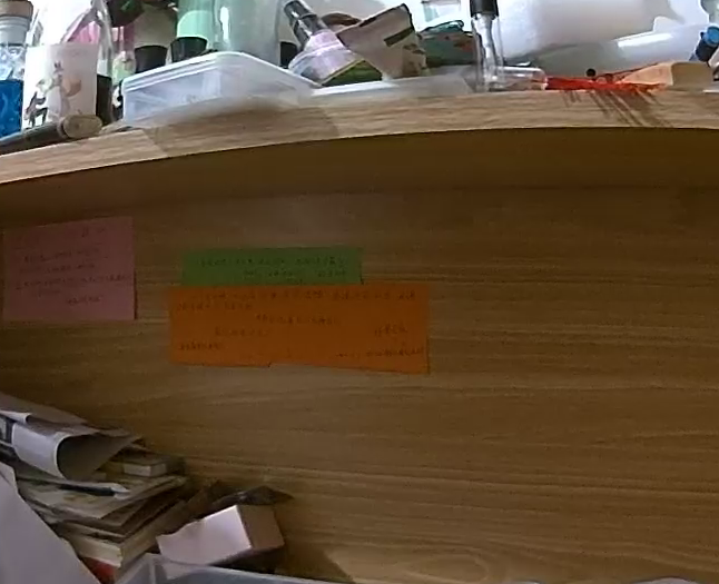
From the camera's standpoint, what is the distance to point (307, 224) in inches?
20.04

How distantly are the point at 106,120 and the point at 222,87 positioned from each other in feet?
0.452

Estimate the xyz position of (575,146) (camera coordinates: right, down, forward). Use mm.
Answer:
(96, -67, 293)

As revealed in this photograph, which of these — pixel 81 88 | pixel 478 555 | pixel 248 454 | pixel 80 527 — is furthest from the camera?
pixel 248 454

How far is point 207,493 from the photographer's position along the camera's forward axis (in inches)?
18.94

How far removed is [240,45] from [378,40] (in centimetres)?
17.4

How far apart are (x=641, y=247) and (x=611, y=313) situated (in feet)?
0.167

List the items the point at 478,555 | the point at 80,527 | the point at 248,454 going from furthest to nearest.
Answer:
the point at 248,454
the point at 478,555
the point at 80,527

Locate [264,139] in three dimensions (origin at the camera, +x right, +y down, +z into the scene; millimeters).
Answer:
(-39, -65, 282)

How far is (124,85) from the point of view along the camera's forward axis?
0.277 m

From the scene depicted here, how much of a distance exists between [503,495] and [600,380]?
11.0 cm

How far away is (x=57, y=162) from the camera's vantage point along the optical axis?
0.309 metres

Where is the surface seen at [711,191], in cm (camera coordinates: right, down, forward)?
(24.3, -7.7, 43.2)

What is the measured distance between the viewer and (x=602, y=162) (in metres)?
0.341

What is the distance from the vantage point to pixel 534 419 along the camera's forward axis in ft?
1.555

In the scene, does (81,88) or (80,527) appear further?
(80,527)

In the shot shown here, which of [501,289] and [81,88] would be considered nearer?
[81,88]

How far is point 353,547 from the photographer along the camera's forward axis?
51.2 cm

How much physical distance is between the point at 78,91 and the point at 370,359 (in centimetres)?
27.7

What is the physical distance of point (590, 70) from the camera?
29.7cm

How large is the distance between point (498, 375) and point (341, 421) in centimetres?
12.3

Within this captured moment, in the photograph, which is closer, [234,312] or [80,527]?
[80,527]

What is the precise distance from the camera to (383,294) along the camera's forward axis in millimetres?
498
